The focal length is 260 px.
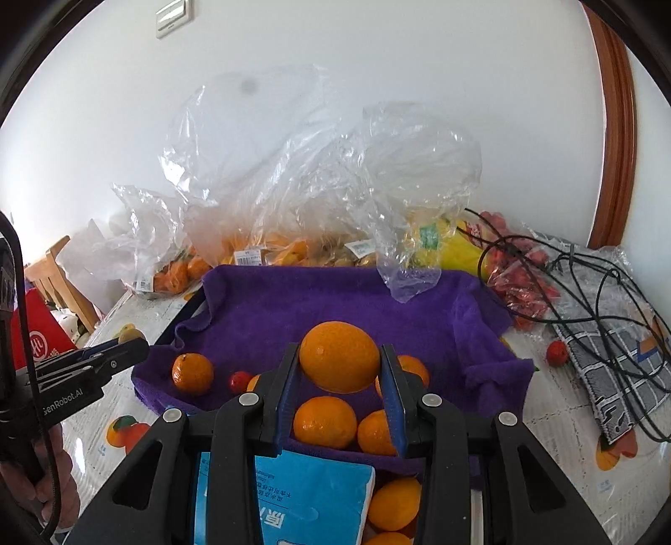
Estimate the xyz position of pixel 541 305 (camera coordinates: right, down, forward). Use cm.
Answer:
(21.3, 2.1, 21.3)

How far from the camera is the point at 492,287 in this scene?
0.26 m

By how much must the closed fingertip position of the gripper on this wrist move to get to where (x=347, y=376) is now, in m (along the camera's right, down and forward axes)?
(0.002, 0.000, -0.030)

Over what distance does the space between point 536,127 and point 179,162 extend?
488mm

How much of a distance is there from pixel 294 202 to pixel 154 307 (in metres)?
0.28

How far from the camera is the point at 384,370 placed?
101 millimetres

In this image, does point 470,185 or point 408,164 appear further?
point 470,185

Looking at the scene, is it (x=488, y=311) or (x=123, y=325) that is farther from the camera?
(x=123, y=325)

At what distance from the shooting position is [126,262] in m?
0.30

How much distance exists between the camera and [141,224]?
256 mm

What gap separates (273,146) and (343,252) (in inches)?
6.10

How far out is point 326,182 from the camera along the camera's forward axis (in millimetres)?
243

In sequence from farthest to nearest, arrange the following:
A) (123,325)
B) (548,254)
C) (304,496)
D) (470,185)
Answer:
1. (123,325)
2. (548,254)
3. (470,185)
4. (304,496)

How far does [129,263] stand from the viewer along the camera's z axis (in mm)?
297

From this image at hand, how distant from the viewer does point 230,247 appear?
0.35 metres

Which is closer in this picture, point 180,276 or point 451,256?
point 451,256

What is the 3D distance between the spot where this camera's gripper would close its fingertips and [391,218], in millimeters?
109

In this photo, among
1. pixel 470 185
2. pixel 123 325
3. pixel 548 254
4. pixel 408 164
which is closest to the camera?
pixel 408 164

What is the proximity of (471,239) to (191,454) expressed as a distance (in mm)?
354

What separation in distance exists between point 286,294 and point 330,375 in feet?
0.76

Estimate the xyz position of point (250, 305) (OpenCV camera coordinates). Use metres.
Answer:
(-0.115, 0.025, 0.316)

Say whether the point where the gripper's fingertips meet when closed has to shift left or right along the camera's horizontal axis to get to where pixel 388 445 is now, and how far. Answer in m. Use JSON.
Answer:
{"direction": "right", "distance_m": 0.029}

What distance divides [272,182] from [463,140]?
19.3 centimetres

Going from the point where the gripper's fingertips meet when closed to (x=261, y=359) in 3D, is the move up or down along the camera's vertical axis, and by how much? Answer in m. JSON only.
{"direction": "down", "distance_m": 0.038}

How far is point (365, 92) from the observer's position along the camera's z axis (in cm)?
29.7

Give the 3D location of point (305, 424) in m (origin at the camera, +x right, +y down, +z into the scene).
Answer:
(-0.023, 0.093, 0.154)

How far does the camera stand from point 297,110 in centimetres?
22.4
